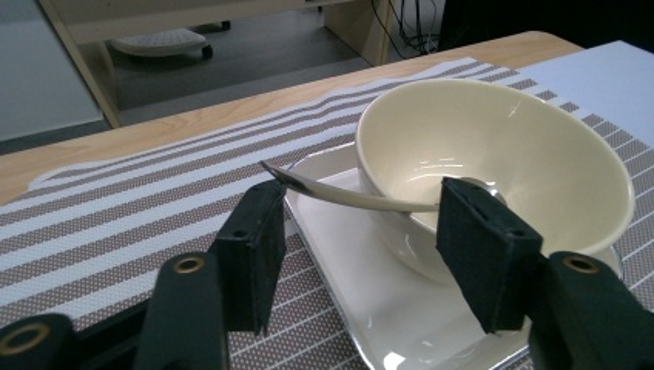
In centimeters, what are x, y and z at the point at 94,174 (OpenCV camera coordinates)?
(-16.8, -0.7, 23.9)

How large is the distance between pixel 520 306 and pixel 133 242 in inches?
7.81

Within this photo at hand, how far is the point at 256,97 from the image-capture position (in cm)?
34.4

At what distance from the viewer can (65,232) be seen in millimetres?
199

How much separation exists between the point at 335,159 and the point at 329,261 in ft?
0.24

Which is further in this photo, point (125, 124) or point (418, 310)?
point (125, 124)

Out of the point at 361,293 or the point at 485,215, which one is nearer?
the point at 485,215

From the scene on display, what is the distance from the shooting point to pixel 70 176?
243 mm

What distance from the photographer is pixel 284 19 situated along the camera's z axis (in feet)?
6.54

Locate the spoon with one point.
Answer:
(347, 193)

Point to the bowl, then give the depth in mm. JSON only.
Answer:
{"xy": [532, 145], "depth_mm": 188}

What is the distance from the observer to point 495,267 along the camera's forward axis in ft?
0.24

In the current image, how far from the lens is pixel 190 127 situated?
0.30 meters

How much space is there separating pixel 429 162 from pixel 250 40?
1.82 m

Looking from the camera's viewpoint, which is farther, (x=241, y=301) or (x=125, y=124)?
(x=125, y=124)

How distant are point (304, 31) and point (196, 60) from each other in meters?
0.63

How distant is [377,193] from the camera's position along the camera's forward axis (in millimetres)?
139

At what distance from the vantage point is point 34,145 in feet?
3.65

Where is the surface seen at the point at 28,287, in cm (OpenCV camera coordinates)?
(-15.8, 5.4, 17.5)
